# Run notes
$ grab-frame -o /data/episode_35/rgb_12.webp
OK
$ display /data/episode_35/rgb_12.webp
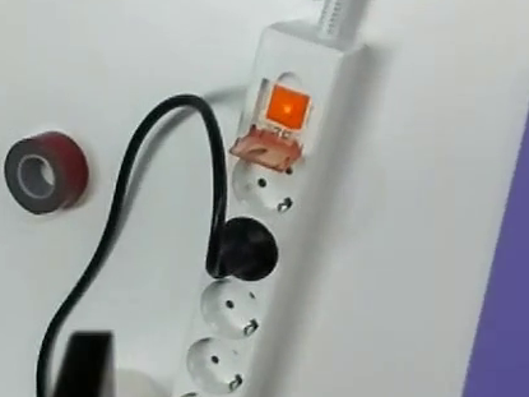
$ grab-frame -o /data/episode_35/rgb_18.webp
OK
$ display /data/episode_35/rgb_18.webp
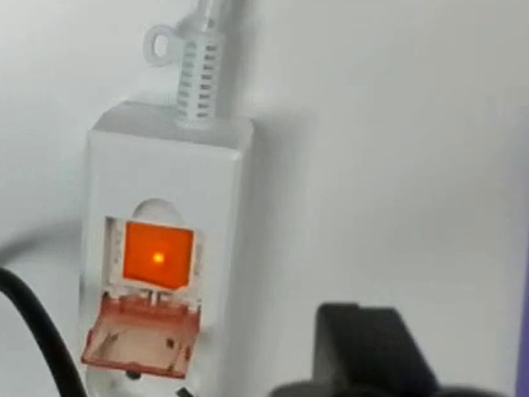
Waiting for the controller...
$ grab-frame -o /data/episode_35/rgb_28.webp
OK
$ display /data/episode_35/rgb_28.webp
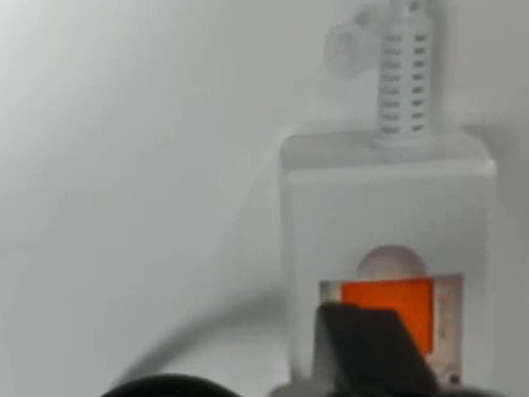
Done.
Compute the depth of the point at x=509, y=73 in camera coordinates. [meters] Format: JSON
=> {"value_m": 0.245}
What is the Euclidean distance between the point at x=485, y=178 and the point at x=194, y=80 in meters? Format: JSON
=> {"value_m": 0.079}
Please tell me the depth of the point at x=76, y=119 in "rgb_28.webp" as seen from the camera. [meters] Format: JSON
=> {"value_m": 0.247}
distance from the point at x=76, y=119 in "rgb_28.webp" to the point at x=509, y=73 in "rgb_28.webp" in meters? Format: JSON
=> {"value_m": 0.112}
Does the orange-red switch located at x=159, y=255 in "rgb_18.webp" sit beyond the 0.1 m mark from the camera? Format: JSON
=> {"value": true}
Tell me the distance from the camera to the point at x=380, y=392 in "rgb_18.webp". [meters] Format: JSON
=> {"value_m": 0.133}
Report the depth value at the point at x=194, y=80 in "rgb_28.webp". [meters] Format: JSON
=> {"value_m": 0.245}
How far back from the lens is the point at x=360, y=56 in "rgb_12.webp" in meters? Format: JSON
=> {"value_m": 0.526}
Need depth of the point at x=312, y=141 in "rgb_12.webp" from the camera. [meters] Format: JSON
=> {"value_m": 0.513}
